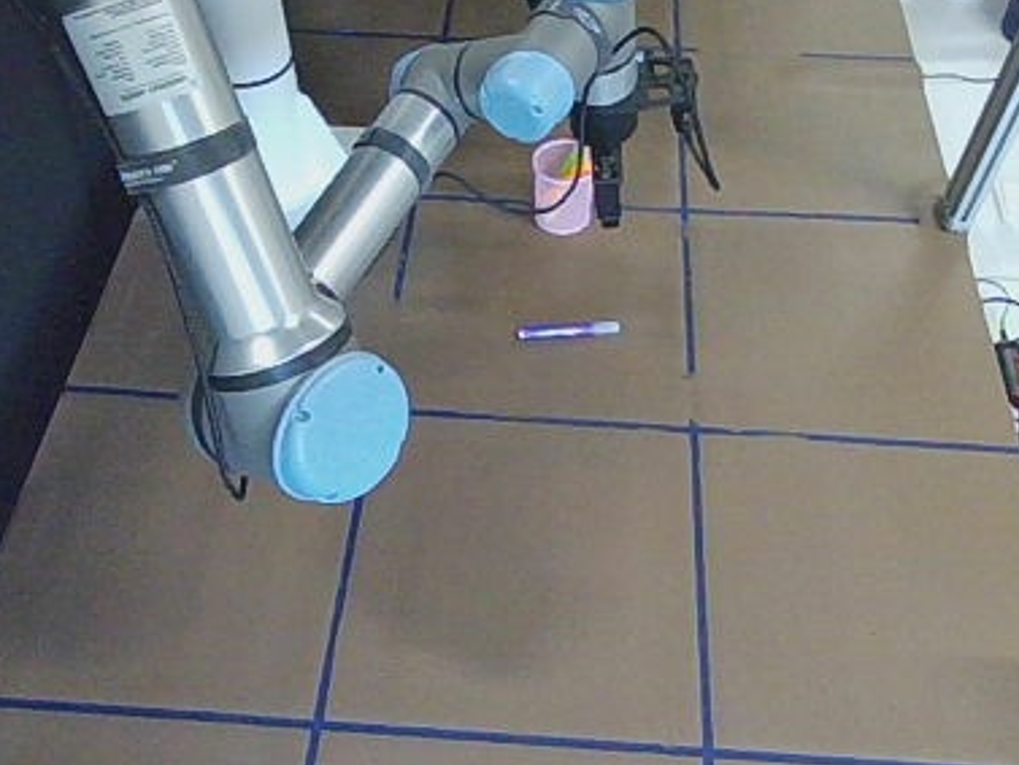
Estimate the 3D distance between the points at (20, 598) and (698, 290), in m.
0.93
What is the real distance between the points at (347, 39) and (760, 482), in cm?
106.0
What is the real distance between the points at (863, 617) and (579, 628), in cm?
31.1
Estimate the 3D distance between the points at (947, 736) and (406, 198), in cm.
76.3
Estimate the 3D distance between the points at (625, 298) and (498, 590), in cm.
47.6
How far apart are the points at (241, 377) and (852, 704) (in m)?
0.71
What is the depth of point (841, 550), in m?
1.14
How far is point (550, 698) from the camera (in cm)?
103.6
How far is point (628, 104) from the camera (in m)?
1.02
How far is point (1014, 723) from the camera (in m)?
1.02
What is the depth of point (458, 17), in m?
1.75
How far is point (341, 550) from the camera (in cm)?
114.1
